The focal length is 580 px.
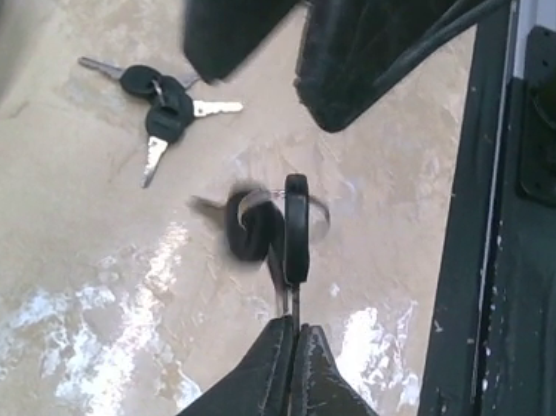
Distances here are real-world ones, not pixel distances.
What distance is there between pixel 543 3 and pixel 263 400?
0.60 m

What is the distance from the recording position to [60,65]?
432 millimetres

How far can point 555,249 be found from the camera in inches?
16.79

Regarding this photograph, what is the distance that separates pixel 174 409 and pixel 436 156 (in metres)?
0.27

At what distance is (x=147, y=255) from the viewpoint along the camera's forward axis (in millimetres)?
374

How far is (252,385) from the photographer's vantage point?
3.90 inches

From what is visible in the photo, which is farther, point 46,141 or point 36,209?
point 46,141

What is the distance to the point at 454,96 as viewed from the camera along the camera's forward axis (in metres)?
0.49

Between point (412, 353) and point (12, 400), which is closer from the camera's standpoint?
point (12, 400)

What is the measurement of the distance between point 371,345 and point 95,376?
0.17m

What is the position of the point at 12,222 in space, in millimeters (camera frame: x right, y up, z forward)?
(-162, -10, 369)

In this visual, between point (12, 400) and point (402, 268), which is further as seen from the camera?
point (402, 268)

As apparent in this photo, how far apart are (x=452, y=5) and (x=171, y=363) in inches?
11.21

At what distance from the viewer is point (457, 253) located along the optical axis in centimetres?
41.6

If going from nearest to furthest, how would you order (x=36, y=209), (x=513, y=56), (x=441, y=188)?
(x=36, y=209)
(x=441, y=188)
(x=513, y=56)

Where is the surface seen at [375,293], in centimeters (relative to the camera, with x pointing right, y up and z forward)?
(6.7, -5.9, 38.9)

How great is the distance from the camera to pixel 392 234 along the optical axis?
1.358 feet

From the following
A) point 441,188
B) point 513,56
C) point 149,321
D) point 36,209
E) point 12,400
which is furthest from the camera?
point 513,56

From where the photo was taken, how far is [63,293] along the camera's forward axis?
352 millimetres

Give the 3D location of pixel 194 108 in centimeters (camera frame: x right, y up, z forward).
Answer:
(-5.9, 7.1, 43.1)

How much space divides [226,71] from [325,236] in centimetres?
26.8

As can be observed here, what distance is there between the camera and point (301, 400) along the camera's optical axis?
0.09 metres

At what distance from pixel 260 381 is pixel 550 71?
0.47 meters
